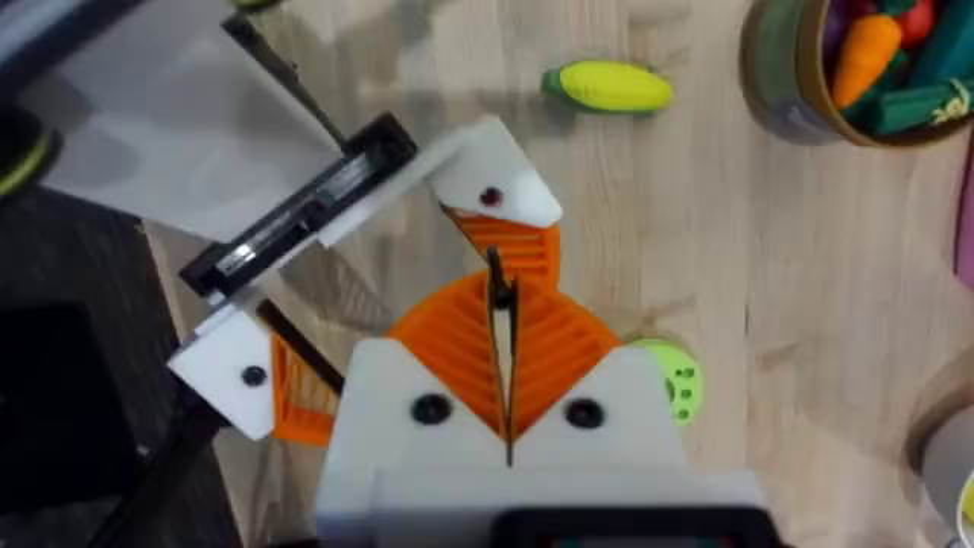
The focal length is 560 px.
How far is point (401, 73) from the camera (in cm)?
38.5
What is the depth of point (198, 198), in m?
0.171
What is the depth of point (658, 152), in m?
0.422
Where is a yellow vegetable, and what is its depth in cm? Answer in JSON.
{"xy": [612, 87], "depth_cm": 37.4}
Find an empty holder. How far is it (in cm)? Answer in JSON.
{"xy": [950, 469], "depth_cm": 47.6}
